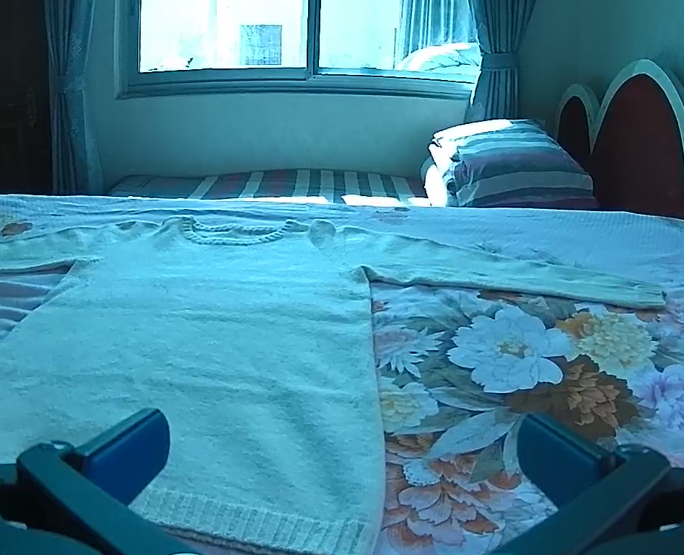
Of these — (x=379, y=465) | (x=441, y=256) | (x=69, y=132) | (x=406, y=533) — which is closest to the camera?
(x=406, y=533)

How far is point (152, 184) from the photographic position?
2182mm

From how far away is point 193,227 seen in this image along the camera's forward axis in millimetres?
770

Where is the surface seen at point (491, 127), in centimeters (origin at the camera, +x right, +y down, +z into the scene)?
(55.5, -56.3, 190.7)

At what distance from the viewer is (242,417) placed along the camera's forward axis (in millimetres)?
386

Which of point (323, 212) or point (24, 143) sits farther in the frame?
point (24, 143)

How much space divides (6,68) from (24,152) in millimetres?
437

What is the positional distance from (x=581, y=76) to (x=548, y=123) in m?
0.274

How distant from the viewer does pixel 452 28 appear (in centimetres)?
220.8

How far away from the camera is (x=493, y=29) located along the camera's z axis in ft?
6.718

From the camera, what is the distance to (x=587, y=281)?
2.104 ft

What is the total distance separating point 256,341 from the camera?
48.7 centimetres

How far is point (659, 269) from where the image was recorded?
0.681 metres

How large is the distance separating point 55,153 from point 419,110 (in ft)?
5.333

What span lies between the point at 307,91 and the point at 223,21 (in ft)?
1.709

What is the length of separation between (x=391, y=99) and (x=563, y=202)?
0.961 metres

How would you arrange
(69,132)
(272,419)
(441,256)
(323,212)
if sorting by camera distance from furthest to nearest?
(69,132) > (323,212) > (441,256) > (272,419)

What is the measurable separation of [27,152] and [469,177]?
79.62 inches

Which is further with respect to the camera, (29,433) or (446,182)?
(446,182)

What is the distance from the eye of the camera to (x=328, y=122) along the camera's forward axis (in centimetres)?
228.3

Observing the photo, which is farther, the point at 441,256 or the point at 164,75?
the point at 164,75

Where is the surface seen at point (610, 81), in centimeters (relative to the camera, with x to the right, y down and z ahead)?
(106.1, -78.9, 185.8)

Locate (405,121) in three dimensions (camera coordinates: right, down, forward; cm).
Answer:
(27.4, -68.5, 229.0)
